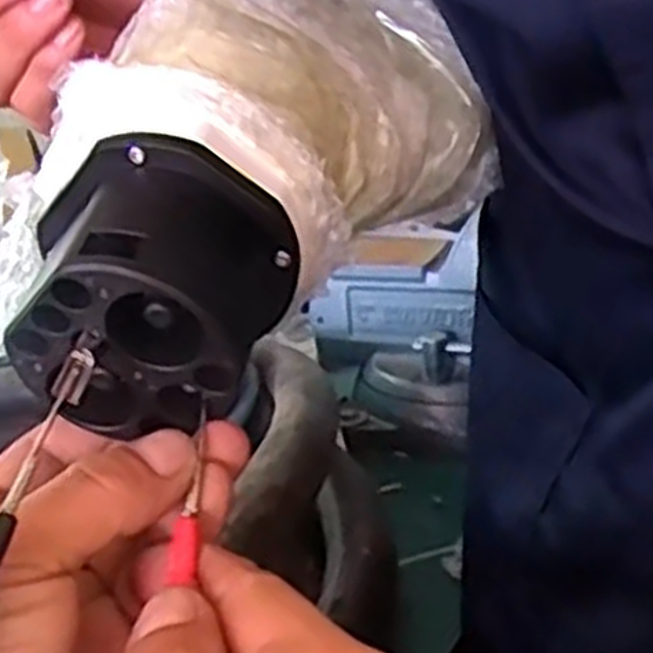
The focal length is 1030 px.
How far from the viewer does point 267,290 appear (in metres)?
0.295

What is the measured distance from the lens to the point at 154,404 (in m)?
0.280

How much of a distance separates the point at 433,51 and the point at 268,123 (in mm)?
140

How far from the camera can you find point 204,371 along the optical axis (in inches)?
10.43

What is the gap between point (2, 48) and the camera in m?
0.372

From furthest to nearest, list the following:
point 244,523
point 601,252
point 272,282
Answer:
1. point 244,523
2. point 601,252
3. point 272,282

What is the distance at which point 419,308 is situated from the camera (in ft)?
2.557

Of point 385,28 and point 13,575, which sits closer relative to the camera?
point 13,575

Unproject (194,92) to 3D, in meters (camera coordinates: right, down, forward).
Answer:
(-0.037, -0.065, 0.287)

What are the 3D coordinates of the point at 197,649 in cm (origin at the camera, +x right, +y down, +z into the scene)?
(-2.7, 6.8, 21.7)

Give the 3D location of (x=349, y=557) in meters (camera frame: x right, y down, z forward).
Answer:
(0.012, 0.123, 0.551)

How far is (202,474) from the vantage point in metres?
0.263

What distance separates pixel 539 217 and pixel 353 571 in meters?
0.230

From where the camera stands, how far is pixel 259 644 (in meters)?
0.220

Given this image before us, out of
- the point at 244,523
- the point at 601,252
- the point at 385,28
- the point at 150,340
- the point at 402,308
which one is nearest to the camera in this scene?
the point at 150,340

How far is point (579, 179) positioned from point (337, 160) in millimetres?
83

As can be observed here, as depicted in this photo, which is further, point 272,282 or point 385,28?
point 385,28

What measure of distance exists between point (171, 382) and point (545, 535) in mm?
218

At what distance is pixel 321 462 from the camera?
56.4cm

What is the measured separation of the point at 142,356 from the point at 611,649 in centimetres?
24.9

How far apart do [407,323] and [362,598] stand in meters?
0.290

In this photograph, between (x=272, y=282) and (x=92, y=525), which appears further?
(x=272, y=282)

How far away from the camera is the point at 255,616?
0.227 meters
